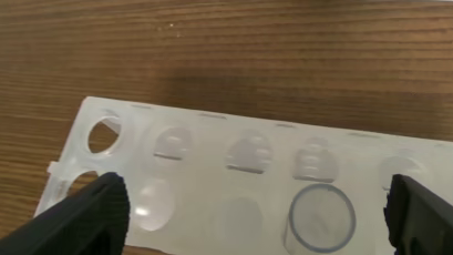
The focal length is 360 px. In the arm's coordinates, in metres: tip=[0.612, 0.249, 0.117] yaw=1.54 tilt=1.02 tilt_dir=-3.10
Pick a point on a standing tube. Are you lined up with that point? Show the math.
Standing tube: pixel (320, 217)
Going straight down, the gripper lands at: (267, 221)
Error right in the picture ≈ 0.019 m
Error up in the picture ≈ 0.002 m
Picture right, in the arm's axes = (cos(yaw), sin(yaw)) = (cos(1.54), sin(1.54)) = (0.031, 1.000)
Picture up, in the arm's axes = (-sin(yaw), cos(yaw)) = (-1.000, 0.031)
Move = error right × picture right + error up × picture up = 0.019 × (0.031, 1.000) + 0.002 × (-1.000, 0.031) = (-0.001, 0.019) m
Goal = tip + move = (0.612, 0.249) + (-0.001, 0.019) = (0.611, 0.268) m
Distance to move = √((-0.001)² + 0.019²) = 0.019 m
Lined up (within 0.02 m)? 0.019 < 0.02, so yes
